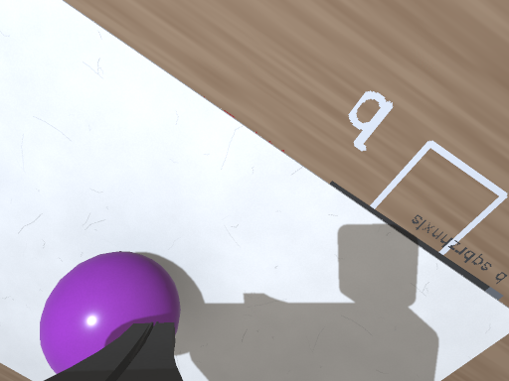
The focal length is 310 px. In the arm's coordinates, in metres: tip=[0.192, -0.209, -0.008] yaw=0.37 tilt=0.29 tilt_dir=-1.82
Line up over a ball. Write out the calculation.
Ball: at (104, 306)
Going straight down, the gripper lands at: (222, 211)
Offset right in the picture: about -0.041 m
Offset up in the picture: about -0.024 m
Picture right, in the arm's axes = (cos(yaw), sin(yaw)) = (cos(0.37), sin(0.37)) = (0.932, 0.362)
Picture up, in the arm's axes = (-sin(yaw), cos(yaw)) = (-0.362, 0.932)
Move = offset right * picture right + offset up * picture up = -0.041 * (0.932, 0.362) + (-0.024) * (-0.362, 0.932) = (-0.030, -0.037) m
Target = tip + move = (0.192, -0.209) + (-0.030, -0.037) = (0.162, -0.246) m
Distance to move = sqrt((-0.030)^2 + (-0.037)^2) = 0.048 m
Lined up before the move (within 0.02 m)? 0.048 >= 0.02, so no
